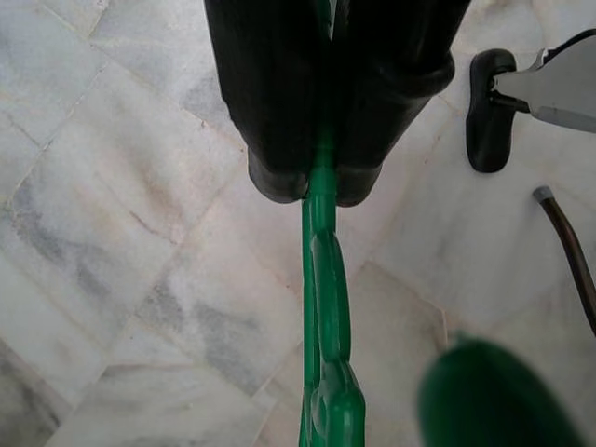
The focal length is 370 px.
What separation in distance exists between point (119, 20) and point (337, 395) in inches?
27.95

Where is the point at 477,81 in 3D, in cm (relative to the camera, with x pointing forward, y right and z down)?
(57.7, 27.8, -23.4)

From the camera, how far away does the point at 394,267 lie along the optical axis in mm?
640

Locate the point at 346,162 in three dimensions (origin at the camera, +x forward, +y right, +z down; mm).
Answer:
(77, 10, -14)

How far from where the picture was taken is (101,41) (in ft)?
1.954

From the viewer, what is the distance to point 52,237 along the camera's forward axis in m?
0.637

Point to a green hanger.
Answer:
(321, 308)

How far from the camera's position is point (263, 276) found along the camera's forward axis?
0.643 meters

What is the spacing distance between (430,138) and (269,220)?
300 mm

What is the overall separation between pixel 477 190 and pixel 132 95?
23.40 inches

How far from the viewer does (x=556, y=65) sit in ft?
1.303

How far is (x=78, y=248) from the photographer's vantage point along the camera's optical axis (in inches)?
25.16

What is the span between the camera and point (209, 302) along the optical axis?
0.650 meters

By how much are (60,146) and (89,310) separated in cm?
28.6

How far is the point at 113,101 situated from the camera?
1.994 ft
